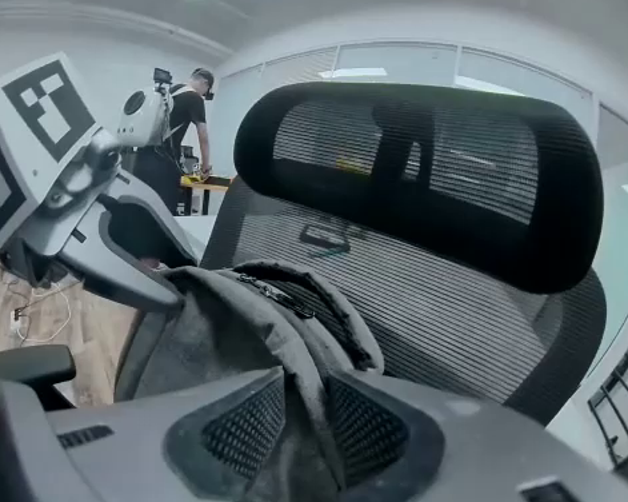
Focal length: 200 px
- the spot at [362, 162] camera range: 20 centimetres
- farther from viewpoint the spot at [302, 347] vs the spot at [274, 194]: The spot at [274, 194]
- 3D distance between the spot at [430, 231] and the spot at [276, 90]: 24 centimetres
- d(the spot at [250, 95], the spot at [274, 194]): 287 centimetres
